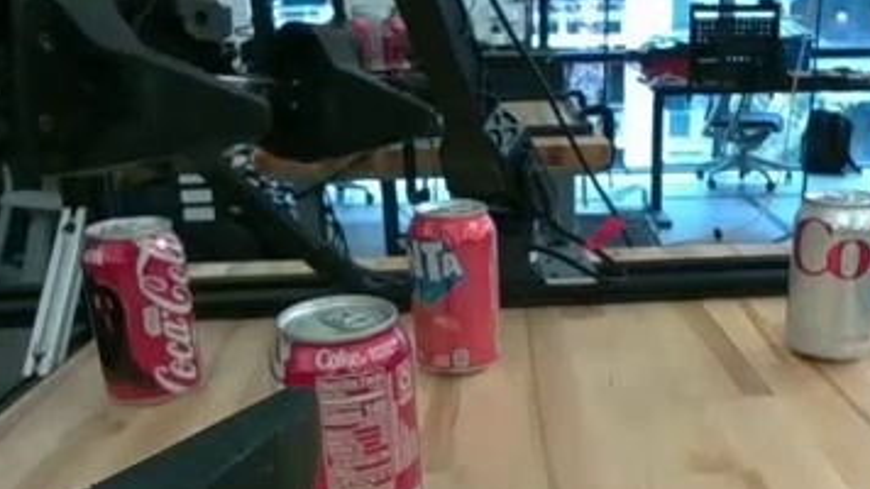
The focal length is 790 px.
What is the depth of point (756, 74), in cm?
406.4
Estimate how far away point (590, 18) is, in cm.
424.8
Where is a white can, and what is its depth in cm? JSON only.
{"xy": [837, 235], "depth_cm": 59.3}
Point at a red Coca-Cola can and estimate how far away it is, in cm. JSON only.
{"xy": [133, 260], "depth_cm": 57.5}
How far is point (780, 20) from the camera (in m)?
4.028
